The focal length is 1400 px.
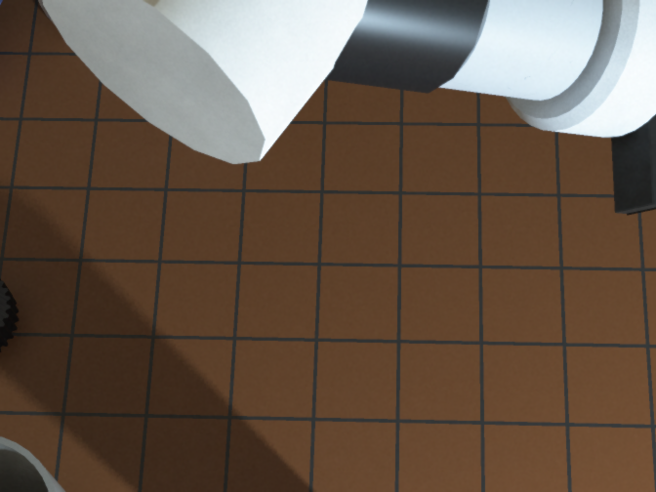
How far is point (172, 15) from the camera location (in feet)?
1.22

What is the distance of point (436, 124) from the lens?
80.8cm

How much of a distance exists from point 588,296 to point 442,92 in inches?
5.88

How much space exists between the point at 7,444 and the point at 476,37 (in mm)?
314

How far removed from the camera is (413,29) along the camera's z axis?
16.68 inches

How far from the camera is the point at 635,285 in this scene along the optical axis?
2.505 feet

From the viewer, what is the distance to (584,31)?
457mm

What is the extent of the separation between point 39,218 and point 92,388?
10.8 cm

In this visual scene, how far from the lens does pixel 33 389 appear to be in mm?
751

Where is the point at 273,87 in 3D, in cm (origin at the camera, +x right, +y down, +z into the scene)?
(-1.5, -4.4, 39.1)

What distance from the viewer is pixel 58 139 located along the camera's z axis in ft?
2.67

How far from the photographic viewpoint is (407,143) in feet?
2.63

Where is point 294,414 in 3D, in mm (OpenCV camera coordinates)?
(-18, 89, 741)

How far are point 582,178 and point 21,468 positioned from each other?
34.7cm

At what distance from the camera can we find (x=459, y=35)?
432mm

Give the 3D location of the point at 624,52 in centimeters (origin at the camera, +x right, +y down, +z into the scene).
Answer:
(9.7, -6.3, 45.7)
